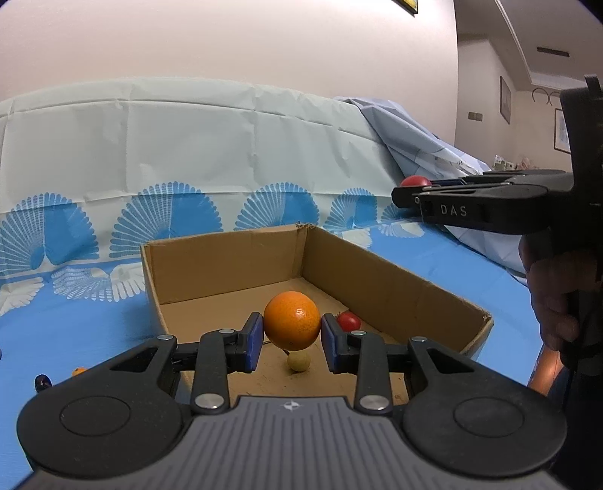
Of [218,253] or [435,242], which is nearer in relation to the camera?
[218,253]

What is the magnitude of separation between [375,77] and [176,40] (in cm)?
88.8

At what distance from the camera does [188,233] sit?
2.038 ft

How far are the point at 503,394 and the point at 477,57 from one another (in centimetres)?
353.1

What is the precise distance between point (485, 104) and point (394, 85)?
2009 millimetres

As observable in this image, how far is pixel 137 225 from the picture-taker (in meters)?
0.541

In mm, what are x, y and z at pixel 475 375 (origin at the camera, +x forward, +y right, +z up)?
(63, 52, -36)

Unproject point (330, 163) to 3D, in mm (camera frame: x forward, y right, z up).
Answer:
(844, 114, 277)

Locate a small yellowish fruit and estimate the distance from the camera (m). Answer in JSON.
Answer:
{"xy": [299, 362], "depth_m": 0.304}

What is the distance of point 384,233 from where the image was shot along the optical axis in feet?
2.952

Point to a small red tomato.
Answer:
(348, 321)

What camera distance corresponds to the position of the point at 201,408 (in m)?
0.057

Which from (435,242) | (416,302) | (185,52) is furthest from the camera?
(435,242)

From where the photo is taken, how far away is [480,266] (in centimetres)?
71.6

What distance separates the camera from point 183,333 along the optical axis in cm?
34.4

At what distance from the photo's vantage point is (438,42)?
1322 millimetres

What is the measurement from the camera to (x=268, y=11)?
70.4 centimetres

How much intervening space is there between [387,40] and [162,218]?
134.0 centimetres

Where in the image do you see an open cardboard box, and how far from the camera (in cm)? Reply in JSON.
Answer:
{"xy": [388, 279], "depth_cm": 36.3}

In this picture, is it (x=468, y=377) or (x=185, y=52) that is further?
(x=185, y=52)
